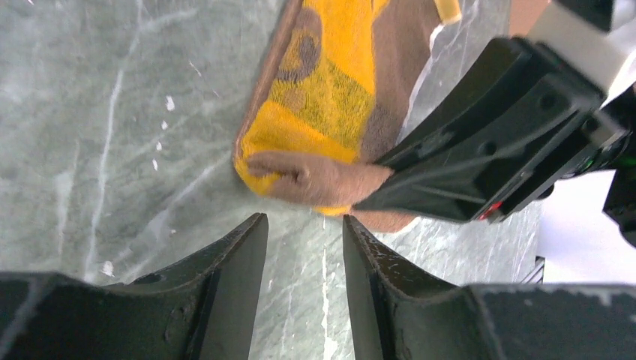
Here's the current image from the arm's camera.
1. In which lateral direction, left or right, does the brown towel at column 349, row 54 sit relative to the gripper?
Right
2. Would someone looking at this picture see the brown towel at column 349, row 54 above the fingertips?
Yes
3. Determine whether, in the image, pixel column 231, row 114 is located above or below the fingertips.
Above
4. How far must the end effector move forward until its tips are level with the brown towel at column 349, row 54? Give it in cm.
11.5 centimeters
